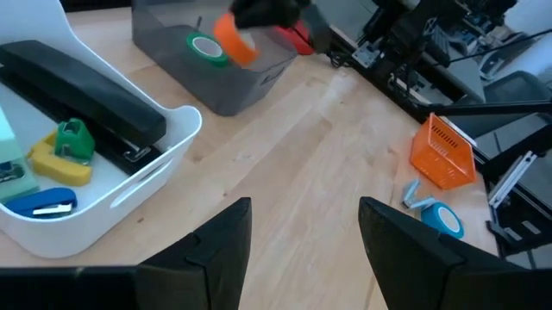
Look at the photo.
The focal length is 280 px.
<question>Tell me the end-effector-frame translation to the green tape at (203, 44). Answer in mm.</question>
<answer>left by 116mm, up by 72mm and forward by 326mm</answer>
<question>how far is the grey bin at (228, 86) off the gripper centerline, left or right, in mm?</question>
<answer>left by 69mm</answer>
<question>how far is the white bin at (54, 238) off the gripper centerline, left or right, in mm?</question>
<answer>left by 139mm</answer>
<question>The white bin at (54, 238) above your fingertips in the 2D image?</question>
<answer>no</answer>
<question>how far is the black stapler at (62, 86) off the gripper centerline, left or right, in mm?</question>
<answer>left by 183mm</answer>
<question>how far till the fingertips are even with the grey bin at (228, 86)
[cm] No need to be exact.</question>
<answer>roughly 24cm</answer>
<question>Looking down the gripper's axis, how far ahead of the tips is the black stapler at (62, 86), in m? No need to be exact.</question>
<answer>roughly 0.13m</answer>
